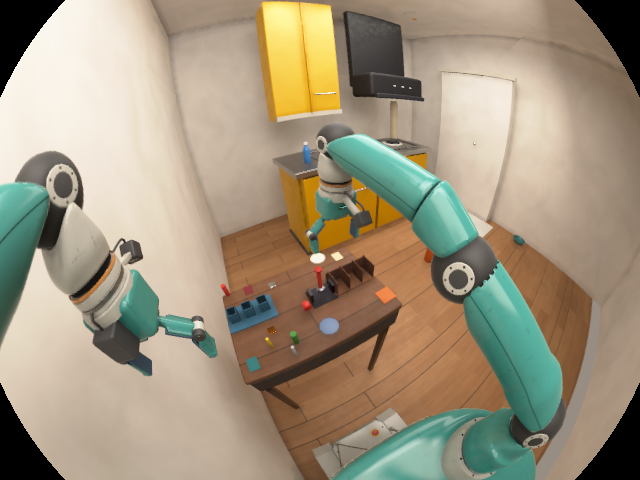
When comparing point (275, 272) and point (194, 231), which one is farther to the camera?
point (275, 272)

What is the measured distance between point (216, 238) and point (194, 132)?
1.233 metres

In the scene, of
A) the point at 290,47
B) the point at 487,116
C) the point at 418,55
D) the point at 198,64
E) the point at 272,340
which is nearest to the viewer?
the point at 272,340

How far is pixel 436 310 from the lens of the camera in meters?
1.473

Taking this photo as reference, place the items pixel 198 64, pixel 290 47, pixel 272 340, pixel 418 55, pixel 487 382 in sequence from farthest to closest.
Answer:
pixel 418 55, pixel 198 64, pixel 290 47, pixel 487 382, pixel 272 340

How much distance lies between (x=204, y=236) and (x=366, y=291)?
142.2 cm

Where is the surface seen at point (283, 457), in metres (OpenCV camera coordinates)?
(-0.187, 1.117, 0.657)

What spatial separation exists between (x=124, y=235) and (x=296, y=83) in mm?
1673

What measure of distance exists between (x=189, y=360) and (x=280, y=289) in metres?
0.442

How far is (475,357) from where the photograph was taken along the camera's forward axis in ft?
3.532

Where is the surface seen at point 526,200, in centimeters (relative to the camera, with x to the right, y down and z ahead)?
(264.0, -50.5, 174.1)

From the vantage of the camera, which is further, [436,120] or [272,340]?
[436,120]

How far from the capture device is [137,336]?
4.89 inches

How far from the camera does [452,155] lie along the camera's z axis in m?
2.452

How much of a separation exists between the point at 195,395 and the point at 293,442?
0.874m

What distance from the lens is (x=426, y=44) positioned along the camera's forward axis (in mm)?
1918

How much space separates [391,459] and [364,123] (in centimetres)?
325.7

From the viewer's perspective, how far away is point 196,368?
1.721 feet

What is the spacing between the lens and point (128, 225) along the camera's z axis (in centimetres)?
43.7

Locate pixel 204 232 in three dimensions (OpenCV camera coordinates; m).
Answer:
(-0.999, -0.065, 1.638)

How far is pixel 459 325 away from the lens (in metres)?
1.319

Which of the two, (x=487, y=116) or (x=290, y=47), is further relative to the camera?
(x=487, y=116)

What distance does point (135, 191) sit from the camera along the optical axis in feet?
1.706
